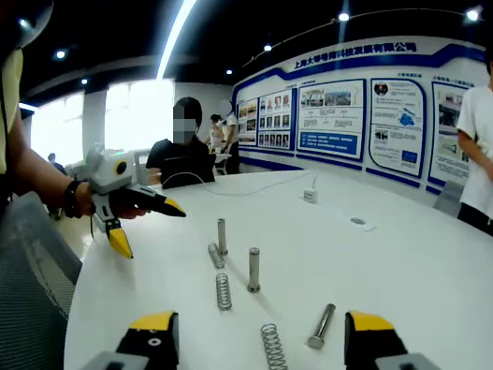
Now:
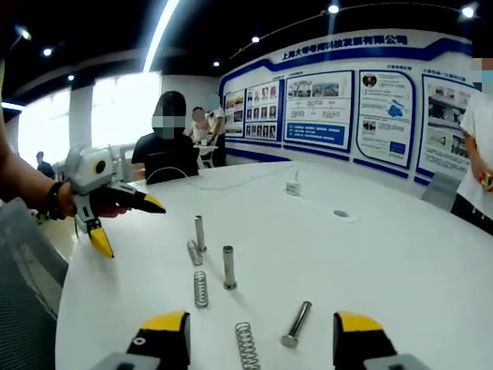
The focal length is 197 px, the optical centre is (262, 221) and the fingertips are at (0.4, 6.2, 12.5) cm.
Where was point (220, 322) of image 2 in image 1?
[243, 324]
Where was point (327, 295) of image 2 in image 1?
[348, 298]
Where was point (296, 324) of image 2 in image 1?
[321, 326]
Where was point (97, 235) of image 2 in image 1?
[116, 235]
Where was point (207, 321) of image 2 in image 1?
[229, 323]
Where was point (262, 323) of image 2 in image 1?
[285, 325]
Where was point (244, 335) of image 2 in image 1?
[271, 337]
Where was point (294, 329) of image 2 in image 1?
[319, 330]
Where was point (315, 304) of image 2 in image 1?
[337, 306]
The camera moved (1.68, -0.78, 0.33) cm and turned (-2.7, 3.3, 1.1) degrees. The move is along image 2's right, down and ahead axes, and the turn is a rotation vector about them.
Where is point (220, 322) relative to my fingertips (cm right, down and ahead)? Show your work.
In image 1: (243, 324)
Lens distortion: too large to triangulate
Depth ≈ 18.5 cm
Right of the camera ≈ -4.5 cm
Down from the camera ≈ 10.7 cm
From the fingertips = (right, down, depth) - fingertips = (-4.5, 10.7, 18.5) - (0.4, 6.2, 12.5) = (-4.9, 4.5, 6.0) cm
Between the fingers? no
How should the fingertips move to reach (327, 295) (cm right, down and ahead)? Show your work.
In image 1: (348, 298)
Lens distortion: too large to triangulate
Depth ≈ 22.7 cm
Right of the camera ≈ 8.2 cm
Down from the camera ≈ 9.3 cm
From the fingertips = (right, down, depth) - fingertips = (8.2, 9.3, 22.7) - (0.4, 6.2, 12.5) = (7.8, 3.1, 10.2) cm
Between the fingers? no
